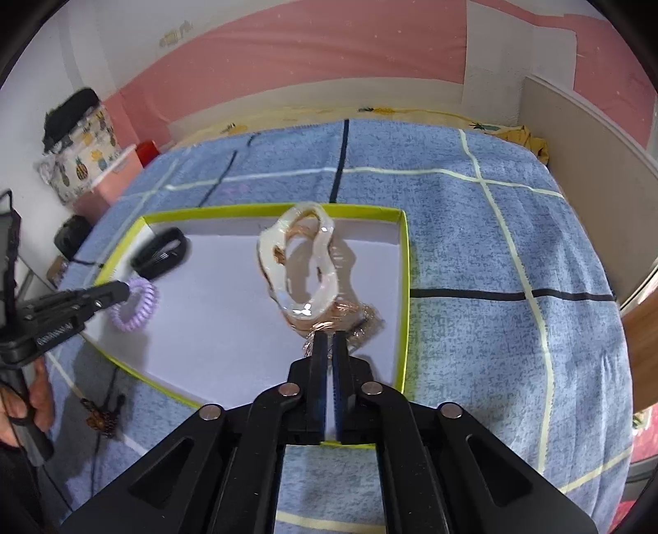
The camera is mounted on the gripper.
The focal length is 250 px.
Between the point at column 417, row 200 and the point at column 392, row 118, the one lying at greater depth is the point at column 392, row 118.
Taking the point at column 339, row 414 as the reference, the point at column 207, row 258 is farther away by 140mm.
The distance between the lens and the point at column 144, row 177 is 387mm.
The depth of the point at column 512, row 320 is 141mm.
From the lens, the point at column 309, row 75 is about 921mm away.
Measured in 3D, the distance from the point at column 512, row 320 to the point at column 417, row 200 is 140mm.
